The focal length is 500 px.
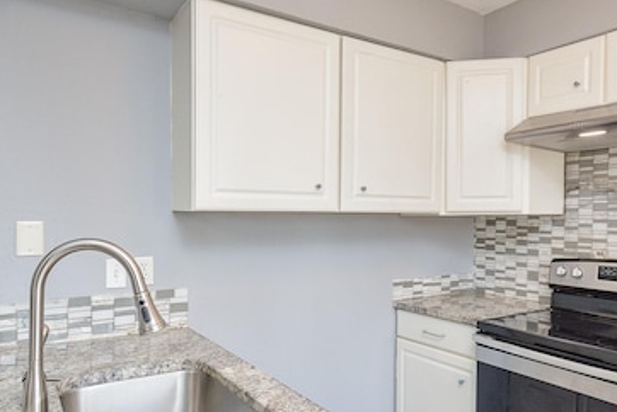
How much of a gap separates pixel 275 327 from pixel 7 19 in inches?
56.8

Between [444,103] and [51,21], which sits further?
[444,103]

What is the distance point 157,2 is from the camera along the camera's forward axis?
1.87m

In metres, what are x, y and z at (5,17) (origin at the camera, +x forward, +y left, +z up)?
(1.78, 0.94, 0.59)

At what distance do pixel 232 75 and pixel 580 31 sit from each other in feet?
4.62

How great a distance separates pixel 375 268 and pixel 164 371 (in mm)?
1222

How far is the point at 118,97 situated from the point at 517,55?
5.58 ft

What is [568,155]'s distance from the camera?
232cm

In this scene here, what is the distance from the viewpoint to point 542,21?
2.14m

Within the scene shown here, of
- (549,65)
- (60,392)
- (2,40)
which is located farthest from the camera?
(549,65)

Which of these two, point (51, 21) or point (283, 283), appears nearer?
point (51, 21)

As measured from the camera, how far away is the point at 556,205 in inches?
89.1

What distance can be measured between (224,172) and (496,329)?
3.92ft

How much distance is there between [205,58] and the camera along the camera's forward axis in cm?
179

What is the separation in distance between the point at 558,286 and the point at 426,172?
0.82 m

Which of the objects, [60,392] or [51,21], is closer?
[60,392]

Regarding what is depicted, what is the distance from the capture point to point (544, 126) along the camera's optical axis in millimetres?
1947

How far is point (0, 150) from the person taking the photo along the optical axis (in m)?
1.76

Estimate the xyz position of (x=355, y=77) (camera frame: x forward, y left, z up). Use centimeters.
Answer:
(211, -21, 53)

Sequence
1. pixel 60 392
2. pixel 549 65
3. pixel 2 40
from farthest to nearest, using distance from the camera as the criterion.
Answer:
pixel 549 65 → pixel 2 40 → pixel 60 392

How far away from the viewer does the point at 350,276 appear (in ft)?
7.85

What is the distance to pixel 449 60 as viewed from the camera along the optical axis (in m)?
2.36

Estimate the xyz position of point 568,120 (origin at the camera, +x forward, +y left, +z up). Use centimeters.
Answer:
(188, -103, 34)
